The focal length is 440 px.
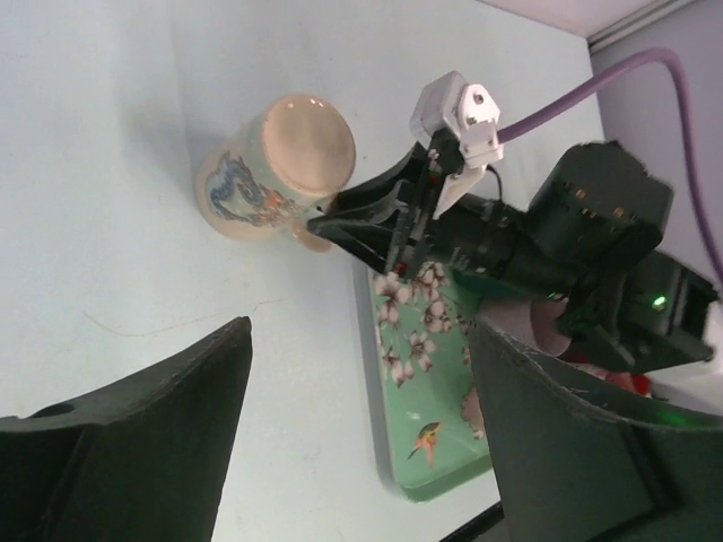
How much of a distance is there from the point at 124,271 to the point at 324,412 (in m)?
0.228

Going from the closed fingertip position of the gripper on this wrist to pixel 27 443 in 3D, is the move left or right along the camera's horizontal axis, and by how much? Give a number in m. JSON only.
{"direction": "left", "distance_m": 0.037}

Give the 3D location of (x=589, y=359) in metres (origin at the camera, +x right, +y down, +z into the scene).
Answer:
(0.159, 0.061, 0.312)

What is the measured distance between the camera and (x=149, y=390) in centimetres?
8.6

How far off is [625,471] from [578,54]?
94.1 cm

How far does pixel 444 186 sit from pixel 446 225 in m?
0.041

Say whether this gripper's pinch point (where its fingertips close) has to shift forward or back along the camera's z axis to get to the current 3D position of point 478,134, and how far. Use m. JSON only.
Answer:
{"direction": "forward", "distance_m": 0.092}

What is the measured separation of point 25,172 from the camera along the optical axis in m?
0.325

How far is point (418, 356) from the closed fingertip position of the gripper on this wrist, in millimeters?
380

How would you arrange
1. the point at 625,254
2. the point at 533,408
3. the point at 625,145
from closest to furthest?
the point at 533,408 → the point at 625,254 → the point at 625,145

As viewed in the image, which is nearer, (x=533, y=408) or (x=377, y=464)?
(x=533, y=408)

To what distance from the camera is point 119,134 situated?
1.191 feet

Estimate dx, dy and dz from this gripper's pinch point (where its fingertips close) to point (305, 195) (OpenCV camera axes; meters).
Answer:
(-0.039, -0.072, 0.156)

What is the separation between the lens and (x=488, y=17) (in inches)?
26.23

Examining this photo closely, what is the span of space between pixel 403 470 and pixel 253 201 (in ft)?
1.114

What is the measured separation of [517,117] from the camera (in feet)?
2.241

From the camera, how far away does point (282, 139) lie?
0.965 ft

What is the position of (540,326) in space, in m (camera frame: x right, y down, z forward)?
(0.205, 0.062, 0.516)

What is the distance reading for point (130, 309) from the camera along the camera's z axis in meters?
0.355

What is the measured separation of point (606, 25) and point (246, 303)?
0.843m

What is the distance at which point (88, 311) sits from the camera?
339 millimetres

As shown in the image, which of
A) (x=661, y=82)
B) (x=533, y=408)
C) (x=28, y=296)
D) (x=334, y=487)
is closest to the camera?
(x=533, y=408)

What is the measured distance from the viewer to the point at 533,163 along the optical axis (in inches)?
27.30

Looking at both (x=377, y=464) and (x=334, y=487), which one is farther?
(x=377, y=464)

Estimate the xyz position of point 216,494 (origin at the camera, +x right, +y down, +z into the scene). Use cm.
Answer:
(-3.9, 5.7, 11.4)

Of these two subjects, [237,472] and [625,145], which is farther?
[625,145]

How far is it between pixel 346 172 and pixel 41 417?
0.270 meters
